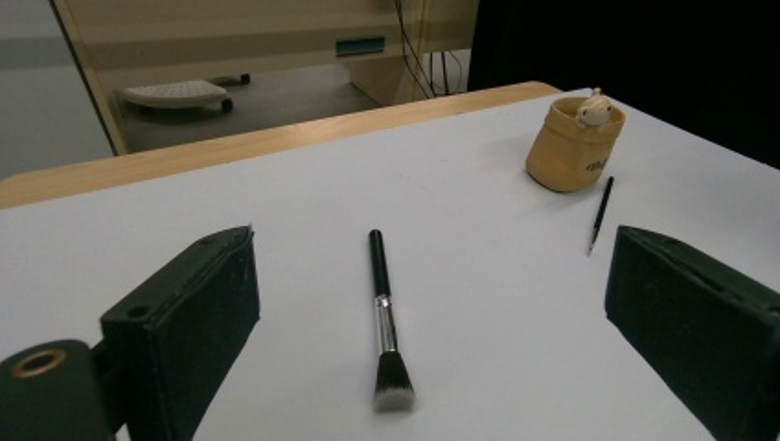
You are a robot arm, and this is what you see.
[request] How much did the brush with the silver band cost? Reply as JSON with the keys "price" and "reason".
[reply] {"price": null, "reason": "I can't tell what the brush cost from the photo, as no price is shown."}
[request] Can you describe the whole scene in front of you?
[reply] I'm looking at a white tabletop with a wooden edge, with my two dark gripper fingers on either side of the view. A black-handled brush lies in the middle, and a yellowish container with a small figure at its rim stands farther back near a thin dark stick. Behind the table there are pale furniture panels, some cables and a dark area on the right.
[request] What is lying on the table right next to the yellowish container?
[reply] A thin, dark, pen-like stick with a pale tip is lying next to it.
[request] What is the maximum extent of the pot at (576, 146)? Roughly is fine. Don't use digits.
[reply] Four inches
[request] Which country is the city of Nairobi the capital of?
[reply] Nairobi is the capital of Kenya.
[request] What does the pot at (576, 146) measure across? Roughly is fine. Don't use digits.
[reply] Three inches
